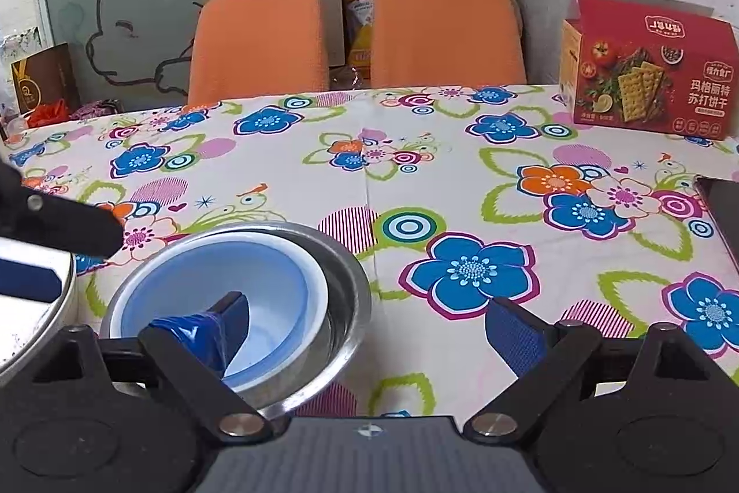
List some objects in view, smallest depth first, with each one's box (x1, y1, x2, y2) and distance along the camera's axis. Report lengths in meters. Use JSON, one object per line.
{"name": "stainless steel bowl", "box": [99, 222, 372, 420], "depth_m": 0.201}
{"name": "blue plastic bowl", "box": [110, 231, 328, 392], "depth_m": 0.231}
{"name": "cardboard box", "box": [11, 43, 81, 113], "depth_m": 1.334}

